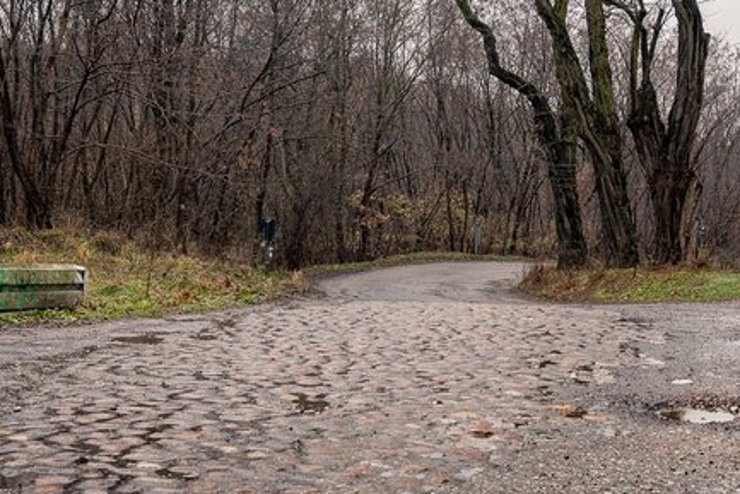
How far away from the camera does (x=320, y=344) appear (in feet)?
30.8

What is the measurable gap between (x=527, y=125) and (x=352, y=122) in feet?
36.9

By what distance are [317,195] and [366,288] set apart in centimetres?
1401

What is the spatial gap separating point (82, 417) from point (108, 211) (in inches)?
984

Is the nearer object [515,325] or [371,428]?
[371,428]

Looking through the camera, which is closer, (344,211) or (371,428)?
(371,428)

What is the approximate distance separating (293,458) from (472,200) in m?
52.4

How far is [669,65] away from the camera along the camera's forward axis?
4072 centimetres

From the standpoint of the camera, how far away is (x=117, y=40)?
75.2 ft

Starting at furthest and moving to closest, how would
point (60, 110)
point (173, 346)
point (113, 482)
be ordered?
1. point (60, 110)
2. point (173, 346)
3. point (113, 482)

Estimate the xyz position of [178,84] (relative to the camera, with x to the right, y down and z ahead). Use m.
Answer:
(-4.25, -3.64, 23.21)

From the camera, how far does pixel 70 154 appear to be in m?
26.1

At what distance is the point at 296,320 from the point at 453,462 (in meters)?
7.50

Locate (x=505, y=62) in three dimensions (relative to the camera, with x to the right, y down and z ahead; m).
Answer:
(6.15, -8.39, 46.13)

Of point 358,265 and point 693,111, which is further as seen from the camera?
point 358,265

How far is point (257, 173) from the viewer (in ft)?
108

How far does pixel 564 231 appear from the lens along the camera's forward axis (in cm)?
2376

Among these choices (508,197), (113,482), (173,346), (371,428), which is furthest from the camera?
(508,197)

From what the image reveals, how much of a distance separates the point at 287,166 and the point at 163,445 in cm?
3282

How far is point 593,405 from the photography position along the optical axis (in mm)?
5956

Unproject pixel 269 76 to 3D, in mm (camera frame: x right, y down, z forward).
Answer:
(-2698, -4629, 27918)

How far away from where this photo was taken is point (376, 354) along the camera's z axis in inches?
334

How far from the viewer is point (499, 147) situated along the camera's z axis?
53.8m
